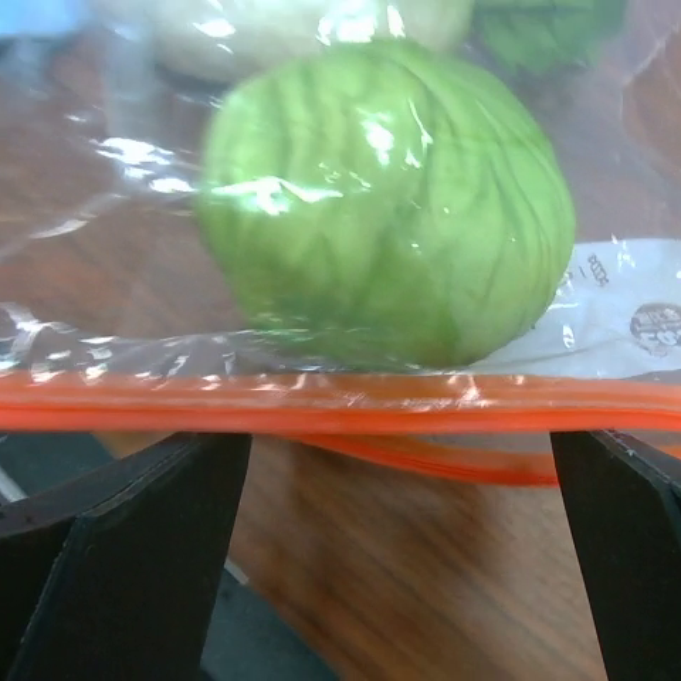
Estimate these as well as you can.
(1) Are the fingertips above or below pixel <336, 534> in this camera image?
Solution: Above.
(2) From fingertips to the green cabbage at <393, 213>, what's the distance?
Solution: 5.3 centimetres.
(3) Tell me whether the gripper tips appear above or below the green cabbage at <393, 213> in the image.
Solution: Below.
